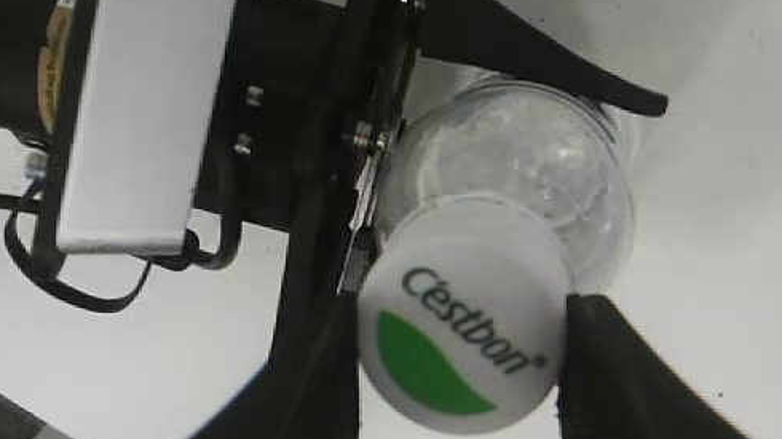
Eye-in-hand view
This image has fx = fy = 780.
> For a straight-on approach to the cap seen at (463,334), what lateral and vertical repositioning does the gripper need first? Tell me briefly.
About 0 mm to the left and 8 mm up.
